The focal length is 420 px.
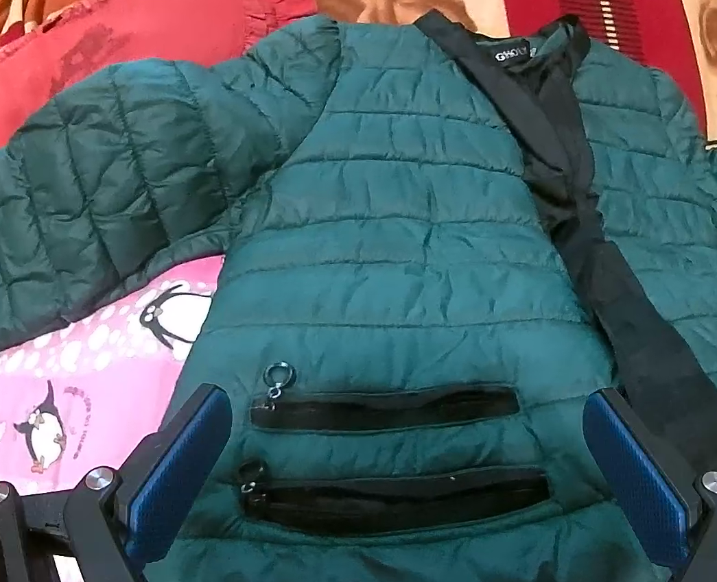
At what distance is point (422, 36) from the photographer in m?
0.337

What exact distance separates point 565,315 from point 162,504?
0.197m

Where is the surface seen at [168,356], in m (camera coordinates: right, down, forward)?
(-0.107, 0.036, 0.218)

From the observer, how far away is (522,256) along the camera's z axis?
0.242m

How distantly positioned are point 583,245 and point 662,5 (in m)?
0.424

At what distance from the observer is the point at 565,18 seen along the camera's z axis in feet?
1.107

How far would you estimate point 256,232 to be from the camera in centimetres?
26.9

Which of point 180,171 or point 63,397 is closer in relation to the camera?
point 63,397

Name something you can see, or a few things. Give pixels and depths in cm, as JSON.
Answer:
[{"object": "red ruffled cushion", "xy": [137, 34], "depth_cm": 30.7}, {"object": "dark green quilted jacket", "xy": [412, 255], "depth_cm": 24.1}]

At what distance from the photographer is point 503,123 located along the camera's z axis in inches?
12.44

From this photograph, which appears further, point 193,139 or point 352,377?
point 193,139

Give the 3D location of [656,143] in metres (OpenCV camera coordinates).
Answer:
(0.286, -0.144, 0.318)

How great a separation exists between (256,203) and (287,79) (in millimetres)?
115

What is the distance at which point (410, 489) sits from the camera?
0.471 feet

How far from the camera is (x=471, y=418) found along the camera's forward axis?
0.536 feet

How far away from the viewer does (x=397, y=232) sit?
0.256 metres

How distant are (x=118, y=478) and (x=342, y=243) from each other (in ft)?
0.632

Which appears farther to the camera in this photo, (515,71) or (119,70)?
(515,71)
